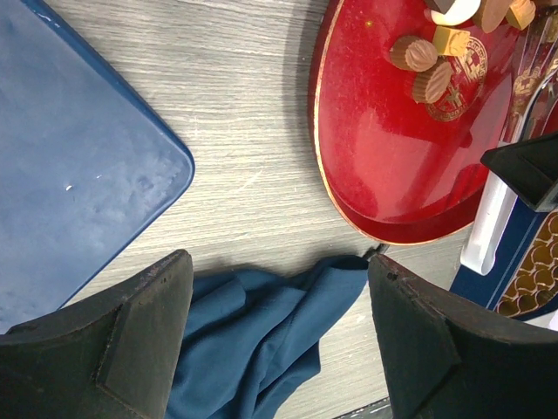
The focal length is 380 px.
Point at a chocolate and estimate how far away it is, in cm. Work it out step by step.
Position in the image: (414, 56)
Edges: (411, 69), (416, 37)
Size in the image = √((416 - 411)² + (69 - 37)²) = 32 px
Real size ≈ 2.2 cm
Depth = focal length × real size / size in the image = 380 × 2.2 / 32 = 26.1 cm
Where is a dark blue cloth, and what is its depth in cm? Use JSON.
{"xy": [262, 314], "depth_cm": 31.1}
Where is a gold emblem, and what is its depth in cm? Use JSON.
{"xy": [460, 95], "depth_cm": 32.9}
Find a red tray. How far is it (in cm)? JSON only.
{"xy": [401, 147], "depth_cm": 33.1}
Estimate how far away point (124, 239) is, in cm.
25.1
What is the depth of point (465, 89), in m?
0.328
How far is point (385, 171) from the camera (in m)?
0.337
